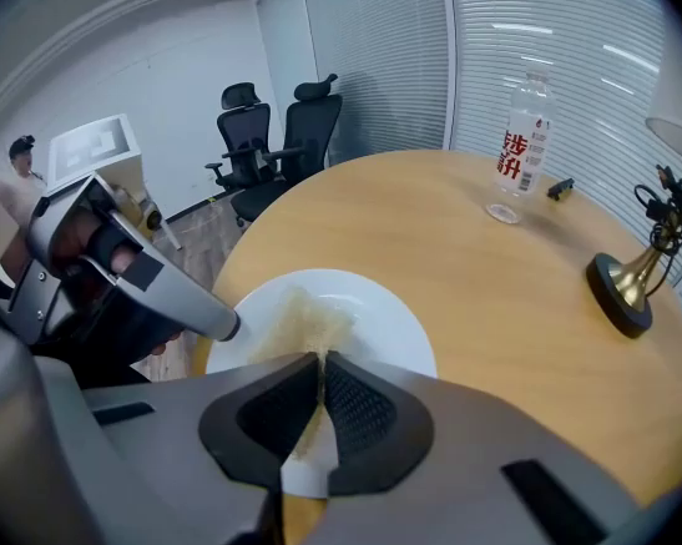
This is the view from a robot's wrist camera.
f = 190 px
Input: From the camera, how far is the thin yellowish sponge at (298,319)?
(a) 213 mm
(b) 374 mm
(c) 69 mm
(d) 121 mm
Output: d
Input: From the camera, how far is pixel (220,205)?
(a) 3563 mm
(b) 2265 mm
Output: b
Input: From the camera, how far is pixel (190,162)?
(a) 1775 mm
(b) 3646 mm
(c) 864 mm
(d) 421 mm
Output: a
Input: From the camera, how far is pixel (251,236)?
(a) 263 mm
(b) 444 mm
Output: a
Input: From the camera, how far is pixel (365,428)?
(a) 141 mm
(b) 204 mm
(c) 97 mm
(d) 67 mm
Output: d
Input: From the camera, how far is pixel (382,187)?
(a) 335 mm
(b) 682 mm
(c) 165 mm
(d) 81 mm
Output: a
